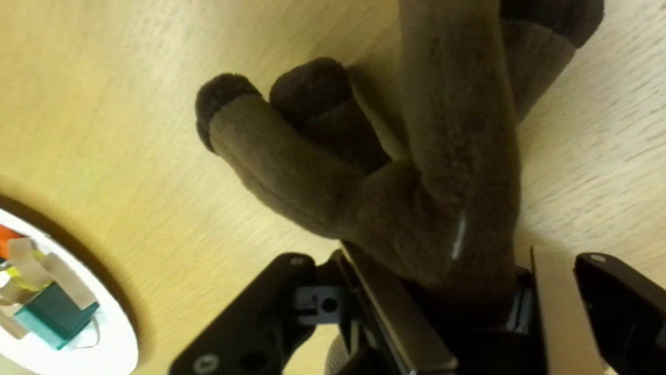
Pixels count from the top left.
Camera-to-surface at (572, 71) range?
The camera depth at the surface at (572, 71) is 14.8 centimeters.

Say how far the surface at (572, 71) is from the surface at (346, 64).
The surface at (572, 71) and the surface at (346, 64) are 9.0 centimeters apart.

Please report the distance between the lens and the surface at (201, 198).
Relative to the camera, the surface at (201, 198) sits at a depth of 23.8 centimeters.

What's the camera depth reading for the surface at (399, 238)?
The surface at (399, 238) is at a depth of 10.0 centimeters.

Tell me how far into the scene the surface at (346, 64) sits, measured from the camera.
From the lens, the surface at (346, 64) is about 16.9 centimeters away.

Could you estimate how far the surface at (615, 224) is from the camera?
The image puts the surface at (615, 224) at a depth of 17.6 centimeters.

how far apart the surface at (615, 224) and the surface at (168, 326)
Measured point to point, the surface at (615, 224) and the surface at (168, 326) are 32.9 centimeters apart.

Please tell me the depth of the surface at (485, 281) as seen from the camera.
The camera sees the surface at (485, 281) at a depth of 9.4 centimeters.

